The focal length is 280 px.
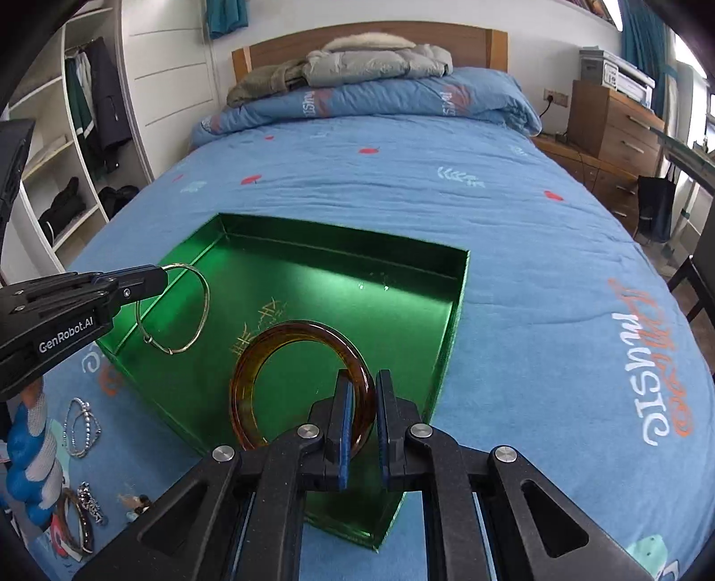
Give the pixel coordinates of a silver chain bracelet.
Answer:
(81, 427)

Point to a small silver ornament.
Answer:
(92, 503)

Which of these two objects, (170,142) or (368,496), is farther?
(170,142)

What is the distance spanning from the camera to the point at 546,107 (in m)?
1.029

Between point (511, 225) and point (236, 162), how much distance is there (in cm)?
64.7

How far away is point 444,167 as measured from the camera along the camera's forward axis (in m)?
0.452

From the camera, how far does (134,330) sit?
8.55 inches

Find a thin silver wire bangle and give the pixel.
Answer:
(177,309)

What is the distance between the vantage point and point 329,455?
0.219 ft

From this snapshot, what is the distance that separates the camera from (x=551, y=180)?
445 millimetres

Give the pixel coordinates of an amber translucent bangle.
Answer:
(268, 353)

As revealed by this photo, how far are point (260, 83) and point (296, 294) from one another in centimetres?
115.9

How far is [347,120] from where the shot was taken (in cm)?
83.9

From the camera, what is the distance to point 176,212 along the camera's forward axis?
0.415 metres

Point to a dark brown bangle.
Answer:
[81,523]

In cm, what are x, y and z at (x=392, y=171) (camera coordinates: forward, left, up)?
(43.7, -4.8, 23.1)

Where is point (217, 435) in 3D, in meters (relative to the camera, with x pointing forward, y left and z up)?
(0.154, 0.100, -0.089)

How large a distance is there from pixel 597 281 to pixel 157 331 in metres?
0.475

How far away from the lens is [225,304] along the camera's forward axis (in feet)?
0.774

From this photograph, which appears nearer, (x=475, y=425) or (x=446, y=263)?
(x=475, y=425)

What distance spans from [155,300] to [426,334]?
0.283m
